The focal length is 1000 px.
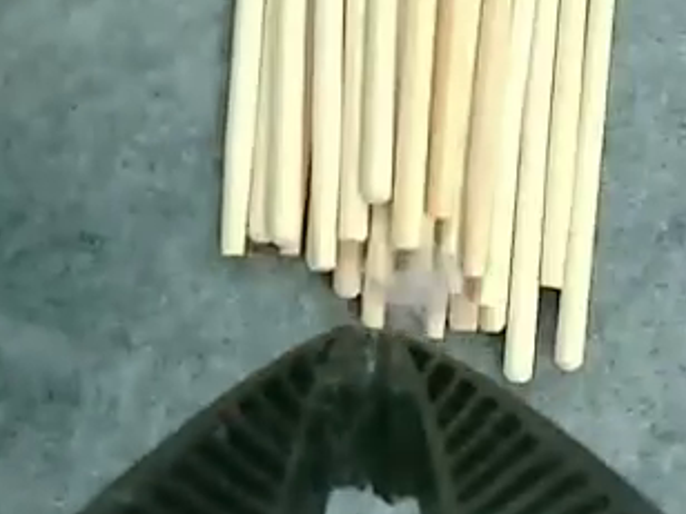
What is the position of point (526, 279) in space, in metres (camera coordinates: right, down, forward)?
(0.036, 0.004, 0.194)

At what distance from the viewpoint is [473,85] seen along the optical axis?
0.19 m

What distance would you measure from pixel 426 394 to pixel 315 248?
2.97 inches

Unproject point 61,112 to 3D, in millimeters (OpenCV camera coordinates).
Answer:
(-55, -29, 202)

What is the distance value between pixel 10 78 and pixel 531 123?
0.10 metres

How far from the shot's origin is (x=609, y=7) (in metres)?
0.20

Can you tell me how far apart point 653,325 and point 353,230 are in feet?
0.21

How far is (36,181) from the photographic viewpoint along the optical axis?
0.20 m

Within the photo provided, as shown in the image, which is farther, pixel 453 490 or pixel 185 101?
pixel 185 101

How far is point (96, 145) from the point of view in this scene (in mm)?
201

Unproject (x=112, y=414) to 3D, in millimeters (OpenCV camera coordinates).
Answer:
(-42, 29, 196)

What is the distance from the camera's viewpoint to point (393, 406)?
0.409ft

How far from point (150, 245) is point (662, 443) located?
10.7 centimetres

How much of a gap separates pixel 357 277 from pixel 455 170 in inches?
1.09

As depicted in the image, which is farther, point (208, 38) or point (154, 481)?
point (208, 38)

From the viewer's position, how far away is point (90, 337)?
197 millimetres

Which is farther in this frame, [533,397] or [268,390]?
[533,397]

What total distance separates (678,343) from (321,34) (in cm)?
9.4

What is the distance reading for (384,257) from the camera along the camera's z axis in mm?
191

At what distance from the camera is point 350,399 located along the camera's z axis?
0.405 feet

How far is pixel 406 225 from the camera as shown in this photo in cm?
18.6
